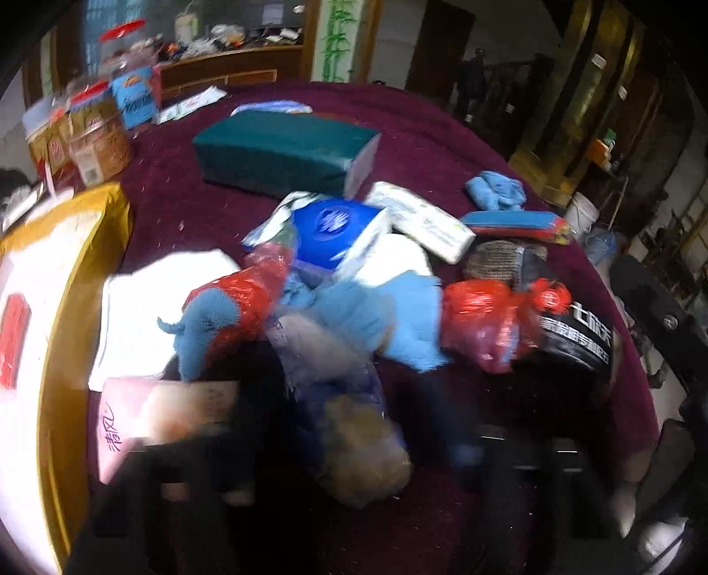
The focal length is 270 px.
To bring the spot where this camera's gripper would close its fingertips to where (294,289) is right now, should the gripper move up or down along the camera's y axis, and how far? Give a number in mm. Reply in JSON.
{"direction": "up", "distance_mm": 42}

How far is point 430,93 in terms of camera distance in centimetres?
351.5

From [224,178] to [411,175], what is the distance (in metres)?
0.192

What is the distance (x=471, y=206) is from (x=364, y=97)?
38.3 centimetres

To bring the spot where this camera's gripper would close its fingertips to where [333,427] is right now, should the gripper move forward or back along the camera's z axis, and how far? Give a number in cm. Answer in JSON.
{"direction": "back", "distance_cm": 3.7}

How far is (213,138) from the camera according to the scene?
0.172 metres

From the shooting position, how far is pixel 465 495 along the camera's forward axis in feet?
0.353

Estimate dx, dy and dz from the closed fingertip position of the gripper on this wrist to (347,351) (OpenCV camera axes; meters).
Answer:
(-0.001, -0.016, -0.024)

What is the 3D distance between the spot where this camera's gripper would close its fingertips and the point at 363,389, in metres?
0.028

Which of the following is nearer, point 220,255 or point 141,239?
point 220,255

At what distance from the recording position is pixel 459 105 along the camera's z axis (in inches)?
93.20

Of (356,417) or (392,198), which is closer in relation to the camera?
(356,417)

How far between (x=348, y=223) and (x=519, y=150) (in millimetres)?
2334

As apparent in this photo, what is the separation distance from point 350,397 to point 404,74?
5.026 m

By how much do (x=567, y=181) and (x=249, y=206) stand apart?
7.747ft

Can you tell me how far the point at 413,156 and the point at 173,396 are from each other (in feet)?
1.129

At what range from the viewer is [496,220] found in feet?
0.565

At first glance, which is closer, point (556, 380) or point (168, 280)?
point (168, 280)

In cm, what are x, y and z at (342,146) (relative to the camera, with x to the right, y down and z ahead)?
(-0.5, -11.8, 17.7)

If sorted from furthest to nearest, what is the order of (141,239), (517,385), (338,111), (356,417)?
1. (338,111)
2. (141,239)
3. (517,385)
4. (356,417)

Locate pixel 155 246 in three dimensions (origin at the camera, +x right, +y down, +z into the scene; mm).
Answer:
(-150, -46, 168)

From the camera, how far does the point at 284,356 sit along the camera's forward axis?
103 mm

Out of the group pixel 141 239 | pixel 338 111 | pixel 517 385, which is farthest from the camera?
pixel 338 111

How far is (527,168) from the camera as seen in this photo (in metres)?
1.566

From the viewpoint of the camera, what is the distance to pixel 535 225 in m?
0.144

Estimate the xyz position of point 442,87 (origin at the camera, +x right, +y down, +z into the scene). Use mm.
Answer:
(1610, -3784, 3375)

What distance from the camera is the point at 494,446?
63 mm
